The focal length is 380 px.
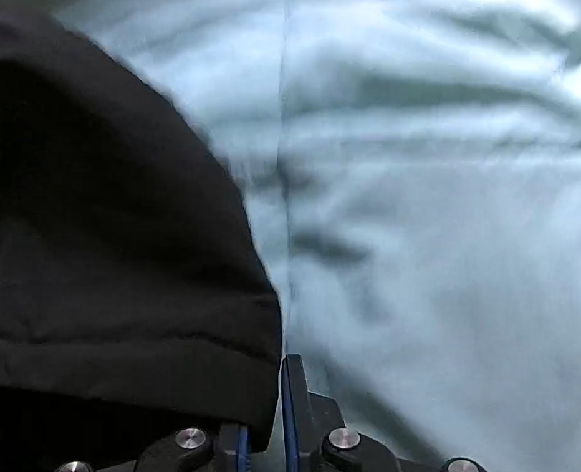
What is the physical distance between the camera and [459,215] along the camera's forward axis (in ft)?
0.579

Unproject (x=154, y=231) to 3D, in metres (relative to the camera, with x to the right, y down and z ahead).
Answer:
(-0.053, -0.002, 0.143)

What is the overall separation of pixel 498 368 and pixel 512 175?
98 millimetres

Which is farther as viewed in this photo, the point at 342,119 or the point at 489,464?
the point at 342,119

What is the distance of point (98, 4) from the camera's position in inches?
12.06

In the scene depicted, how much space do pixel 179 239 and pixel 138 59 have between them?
0.211 metres

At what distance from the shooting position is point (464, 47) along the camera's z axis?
0.677 ft

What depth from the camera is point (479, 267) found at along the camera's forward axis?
165 mm

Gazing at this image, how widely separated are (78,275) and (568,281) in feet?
0.730

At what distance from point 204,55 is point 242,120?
75mm

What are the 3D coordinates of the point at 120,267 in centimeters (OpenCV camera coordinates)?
(-6.8, 1.2, 14.3)

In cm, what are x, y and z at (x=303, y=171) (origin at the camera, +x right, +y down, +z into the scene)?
(0.7, -3.5, 20.4)

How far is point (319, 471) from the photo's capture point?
7.1cm

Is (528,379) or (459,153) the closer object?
(528,379)

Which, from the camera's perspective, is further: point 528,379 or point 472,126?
point 472,126

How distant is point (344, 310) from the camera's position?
17.3 centimetres

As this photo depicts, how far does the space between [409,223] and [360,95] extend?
0.276 feet

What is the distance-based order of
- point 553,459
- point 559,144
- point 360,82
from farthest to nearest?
point 360,82
point 559,144
point 553,459

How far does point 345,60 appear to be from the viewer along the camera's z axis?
224 millimetres

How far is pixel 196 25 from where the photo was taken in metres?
0.266

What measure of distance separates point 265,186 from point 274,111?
0.051 m

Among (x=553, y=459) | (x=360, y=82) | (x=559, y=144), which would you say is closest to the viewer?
(x=553, y=459)

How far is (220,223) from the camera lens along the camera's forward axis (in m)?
0.142
